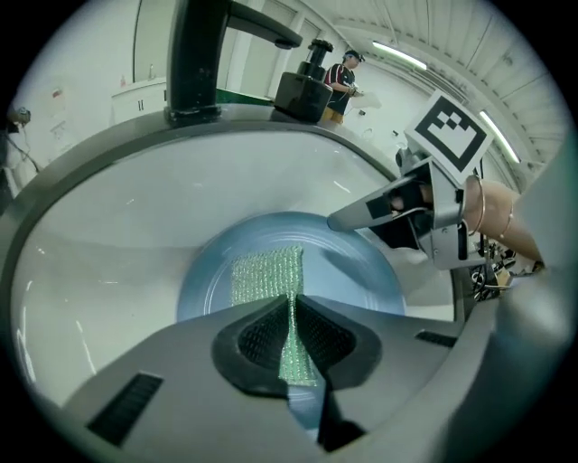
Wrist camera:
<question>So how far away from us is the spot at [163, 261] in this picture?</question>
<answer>From where the picture was taken, the spot at [163, 261] is about 11.2 cm away.</answer>
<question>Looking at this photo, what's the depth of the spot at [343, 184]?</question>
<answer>From the lens, the spot at [343, 184] is about 22.7 cm away.</answer>
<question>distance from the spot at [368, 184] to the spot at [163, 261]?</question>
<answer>The spot at [368, 184] and the spot at [163, 261] sit about 30.8 cm from each other.</answer>
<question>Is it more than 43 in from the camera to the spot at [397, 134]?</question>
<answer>yes</answer>
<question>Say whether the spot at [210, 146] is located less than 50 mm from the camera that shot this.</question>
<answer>no</answer>
